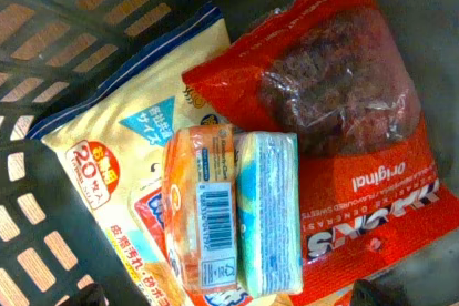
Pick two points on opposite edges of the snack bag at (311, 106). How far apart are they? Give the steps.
Physical size: about 14.4 cm
Edge pixels: (269, 19), (389, 264)
Size in the image = sqrt((389 - 269)^2 + (264 - 19)^2) = 273 px
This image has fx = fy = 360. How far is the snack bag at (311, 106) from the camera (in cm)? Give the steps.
Distance from the camera = focal length * physical size / size in the image = 360 * 14.4 / 273 = 19.0 cm
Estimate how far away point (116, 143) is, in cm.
20.1
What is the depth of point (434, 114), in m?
0.222
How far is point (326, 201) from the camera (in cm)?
18.7
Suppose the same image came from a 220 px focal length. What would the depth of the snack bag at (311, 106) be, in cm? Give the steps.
Distance from the camera = focal length * physical size / size in the image = 220 * 14.4 / 273 = 11.6 cm
